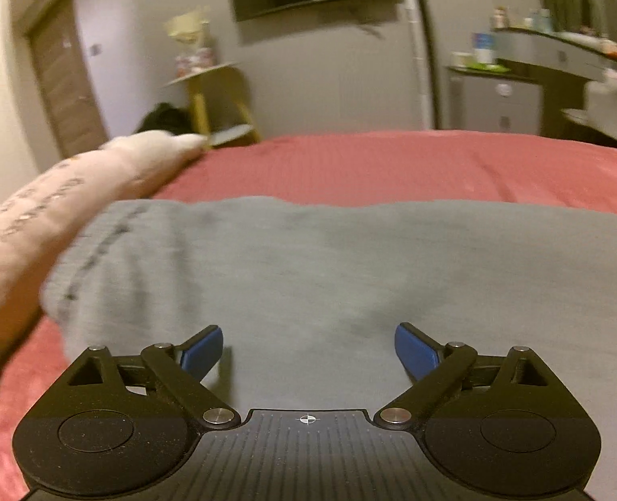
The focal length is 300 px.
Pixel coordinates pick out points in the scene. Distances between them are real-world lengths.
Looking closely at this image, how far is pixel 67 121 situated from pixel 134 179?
2.745 metres

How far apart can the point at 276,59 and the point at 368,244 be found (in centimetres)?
190.3

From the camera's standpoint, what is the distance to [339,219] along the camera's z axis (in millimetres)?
213

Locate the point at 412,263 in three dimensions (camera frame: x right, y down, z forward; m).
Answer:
(0.063, 0.008, 0.176)

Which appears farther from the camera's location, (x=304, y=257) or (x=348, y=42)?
(x=348, y=42)

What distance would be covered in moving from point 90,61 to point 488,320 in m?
2.996

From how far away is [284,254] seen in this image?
201mm

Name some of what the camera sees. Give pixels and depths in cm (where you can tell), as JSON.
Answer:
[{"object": "red bedspread", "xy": [386, 168], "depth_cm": 35.7}, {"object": "grey cabinet", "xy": [495, 99], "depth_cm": 109.0}, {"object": "door", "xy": [61, 79]}, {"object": "cluttered shelf", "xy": [559, 35]}, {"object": "small yellow-legged side table", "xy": [213, 99], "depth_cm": 181.6}]

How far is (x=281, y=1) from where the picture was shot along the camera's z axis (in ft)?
4.379

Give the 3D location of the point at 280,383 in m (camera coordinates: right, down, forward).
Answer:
(-0.014, 0.066, 0.140)

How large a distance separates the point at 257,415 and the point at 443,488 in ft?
0.143

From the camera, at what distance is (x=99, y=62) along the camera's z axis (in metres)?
1.683

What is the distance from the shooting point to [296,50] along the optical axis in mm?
1587

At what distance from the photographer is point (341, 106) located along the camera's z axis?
1.742 metres

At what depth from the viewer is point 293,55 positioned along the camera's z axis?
160.7 cm

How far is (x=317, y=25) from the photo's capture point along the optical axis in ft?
4.793

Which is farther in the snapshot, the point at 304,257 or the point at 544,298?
the point at 304,257
